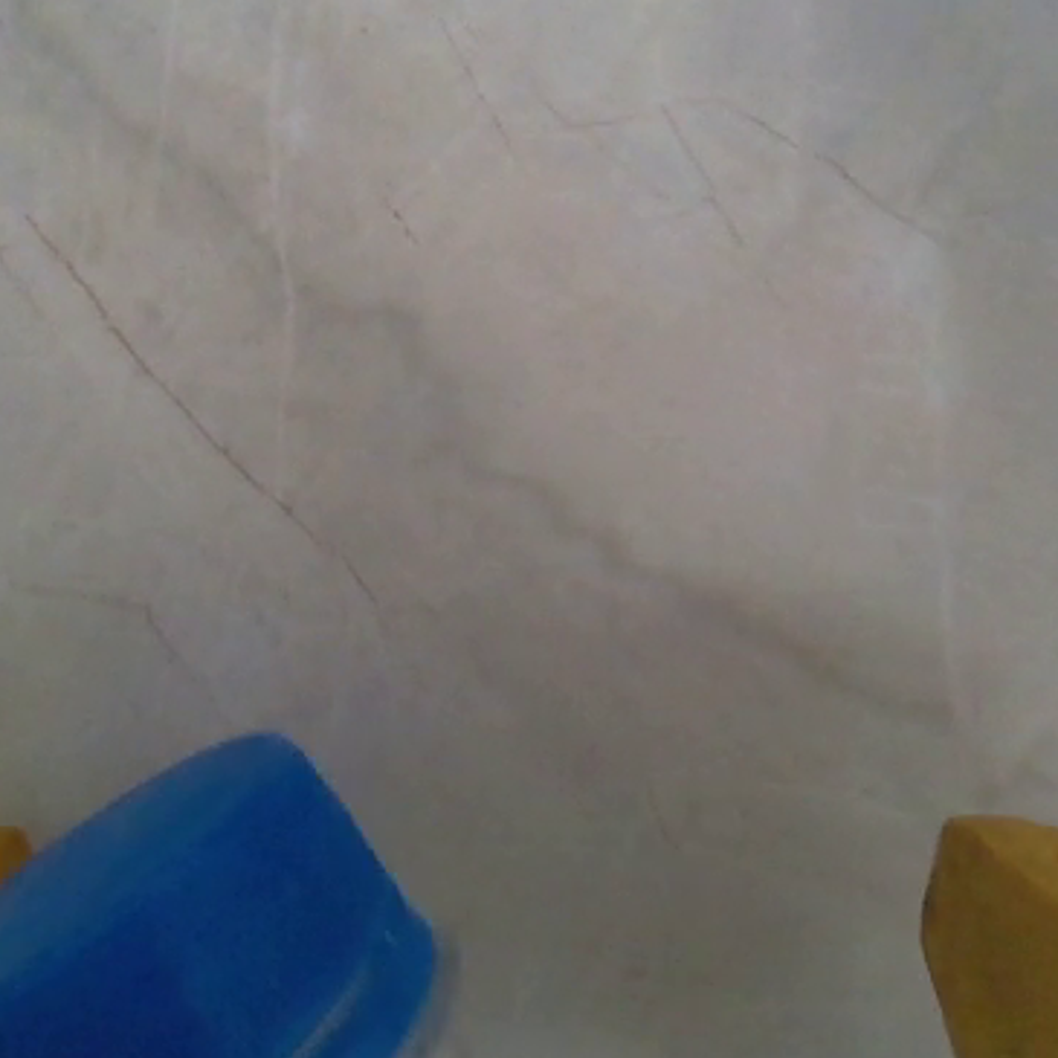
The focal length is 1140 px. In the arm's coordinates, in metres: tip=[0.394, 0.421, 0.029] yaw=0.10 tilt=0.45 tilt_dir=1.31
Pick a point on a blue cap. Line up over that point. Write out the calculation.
Blue cap: at (204, 969)
Going straight down, the gripper lands at: (471, 861)
Offset right in the image ≈ -0.021 m
Offset up in the image ≈ 0.005 m (measured parallel to the ground, though from here the point appears below the landing spot)
Image right, in the arm's axes = (cos(yaw), sin(yaw)) = (cos(0.10), sin(0.10)) = (0.995, 0.100)
Image up, in the arm's axes = (-sin(yaw), cos(yaw)) = (-0.100, 0.995)
Move = offset right * image right + offset up * image up = -0.021 * (0.995, 0.100) + 0.005 * (-0.100, 0.995) = (-0.021, 0.003) m
New position = tip + move = (0.394, 0.421) + (-0.021, 0.003) = (0.373, 0.424) m
Length of the move = sqrt((-0.021)^2 + 0.003^2) = 0.021 m
Lined up before moving (within 0.02 m)? 0.021 >= 0.02, so no
